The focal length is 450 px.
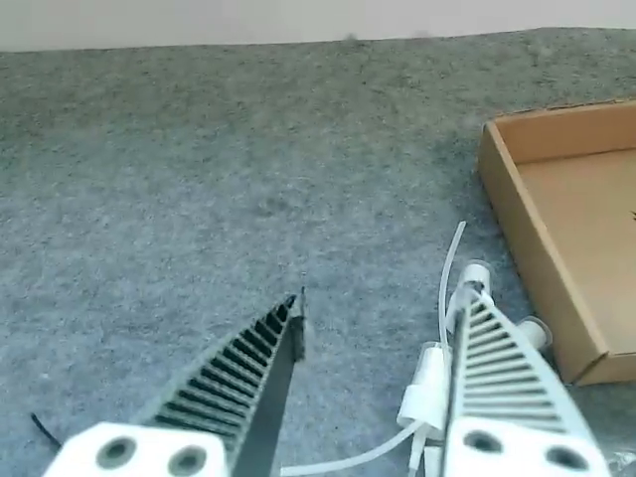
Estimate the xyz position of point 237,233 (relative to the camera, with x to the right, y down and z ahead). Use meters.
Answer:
(-0.052, -0.004, 0.292)

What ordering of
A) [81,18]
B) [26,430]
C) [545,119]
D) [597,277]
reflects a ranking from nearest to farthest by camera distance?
[26,430]
[597,277]
[545,119]
[81,18]

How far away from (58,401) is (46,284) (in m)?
0.080

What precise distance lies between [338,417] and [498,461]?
160 millimetres

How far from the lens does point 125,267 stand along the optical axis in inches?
11.18

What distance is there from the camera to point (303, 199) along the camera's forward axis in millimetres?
304

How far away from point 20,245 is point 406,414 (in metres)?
0.271

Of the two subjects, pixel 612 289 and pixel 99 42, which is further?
pixel 99 42

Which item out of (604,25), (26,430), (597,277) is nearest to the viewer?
(26,430)

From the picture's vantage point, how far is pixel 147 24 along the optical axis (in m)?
0.420

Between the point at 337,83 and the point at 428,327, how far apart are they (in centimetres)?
22.6

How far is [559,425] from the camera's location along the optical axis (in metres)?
0.077

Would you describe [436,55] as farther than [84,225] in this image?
Yes

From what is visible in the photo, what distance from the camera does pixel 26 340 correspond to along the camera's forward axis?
26.0 cm

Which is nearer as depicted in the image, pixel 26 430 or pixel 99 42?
pixel 26 430

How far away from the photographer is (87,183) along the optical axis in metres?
0.333

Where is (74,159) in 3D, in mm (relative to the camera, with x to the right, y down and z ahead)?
(-189, -62, 350)

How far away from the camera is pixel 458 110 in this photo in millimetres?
343

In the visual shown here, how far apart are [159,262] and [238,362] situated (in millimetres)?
199

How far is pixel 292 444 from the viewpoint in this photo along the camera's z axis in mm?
214

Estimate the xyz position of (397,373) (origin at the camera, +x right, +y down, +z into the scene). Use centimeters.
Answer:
(4.1, 6.8, 22.9)

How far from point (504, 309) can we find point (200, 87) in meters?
0.302

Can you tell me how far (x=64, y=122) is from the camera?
1.240ft
